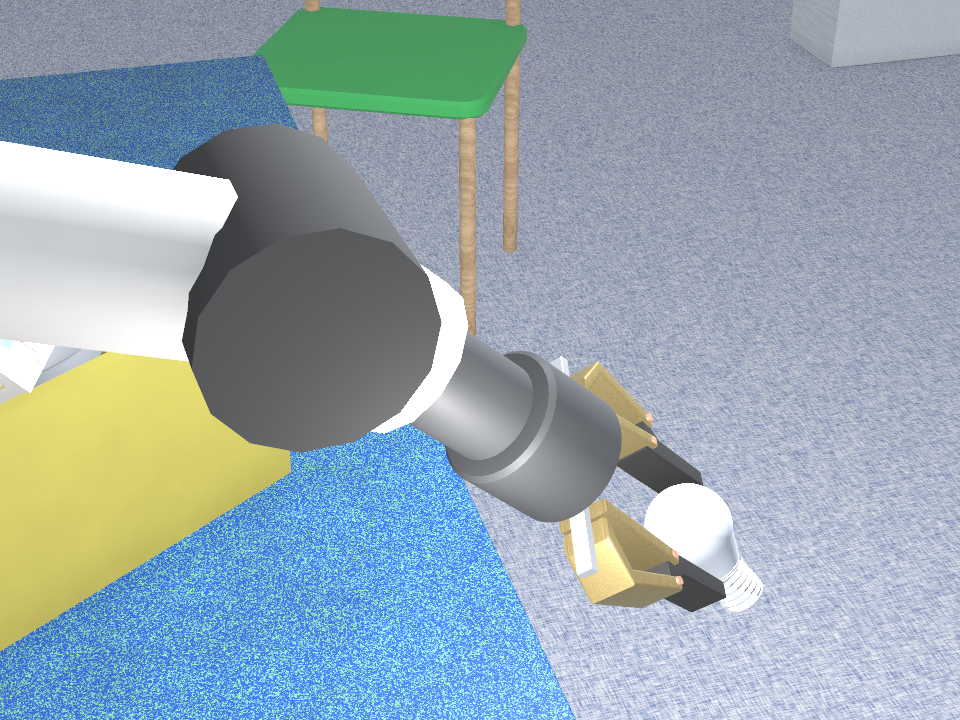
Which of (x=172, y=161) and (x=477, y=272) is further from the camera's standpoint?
(x=477, y=272)

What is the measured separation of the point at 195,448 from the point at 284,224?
1.737ft

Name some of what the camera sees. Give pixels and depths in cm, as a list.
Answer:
- bulb (704, 539): 75.4 cm

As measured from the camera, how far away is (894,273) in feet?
8.977

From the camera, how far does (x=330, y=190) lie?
1.815 feet

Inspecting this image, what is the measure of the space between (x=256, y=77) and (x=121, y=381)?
984 mm

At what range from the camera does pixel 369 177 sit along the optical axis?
3.108 metres

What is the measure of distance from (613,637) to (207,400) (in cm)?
141.2

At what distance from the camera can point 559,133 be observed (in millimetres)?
3319

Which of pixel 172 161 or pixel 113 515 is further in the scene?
pixel 172 161

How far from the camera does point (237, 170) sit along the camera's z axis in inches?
22.27

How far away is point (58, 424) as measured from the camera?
915mm

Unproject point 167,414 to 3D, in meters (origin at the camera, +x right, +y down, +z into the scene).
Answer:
(-0.217, 0.038, 0.988)

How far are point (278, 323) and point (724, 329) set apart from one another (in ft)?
6.856

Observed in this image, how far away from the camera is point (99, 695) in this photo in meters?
0.910

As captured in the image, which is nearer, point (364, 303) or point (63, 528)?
point (364, 303)

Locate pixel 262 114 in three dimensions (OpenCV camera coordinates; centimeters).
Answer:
(-26.7, -30.1, 174.2)

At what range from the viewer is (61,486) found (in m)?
0.935
